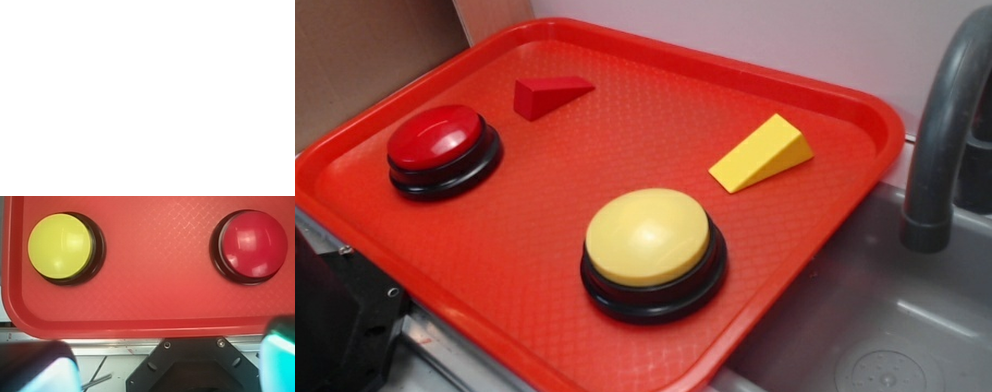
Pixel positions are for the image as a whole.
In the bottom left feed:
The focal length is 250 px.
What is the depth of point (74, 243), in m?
0.265
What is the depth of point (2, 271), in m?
0.284
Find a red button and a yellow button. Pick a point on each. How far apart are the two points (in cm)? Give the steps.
Red button: at (253, 244), depth ~ 26.8 cm
Yellow button: at (61, 246), depth ~ 26.4 cm
Difference across the image ~ 20.6 cm
Depth difference = 26.8 - 26.4 = 0.4 cm
Straight-line distance = sqrt(difference across the image**2 + depth difference**2) = sqrt(20.6**2 + 0.4**2) = 20.6 cm
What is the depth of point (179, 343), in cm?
27.3
